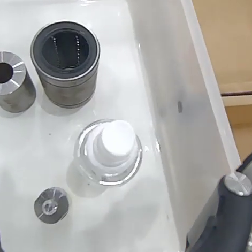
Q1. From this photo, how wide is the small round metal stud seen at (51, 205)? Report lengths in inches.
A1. 1.0

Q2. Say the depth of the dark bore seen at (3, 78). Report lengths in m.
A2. 0.211

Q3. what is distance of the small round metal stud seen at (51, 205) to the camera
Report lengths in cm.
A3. 18.0

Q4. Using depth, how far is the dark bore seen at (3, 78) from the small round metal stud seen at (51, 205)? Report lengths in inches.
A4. 4.3

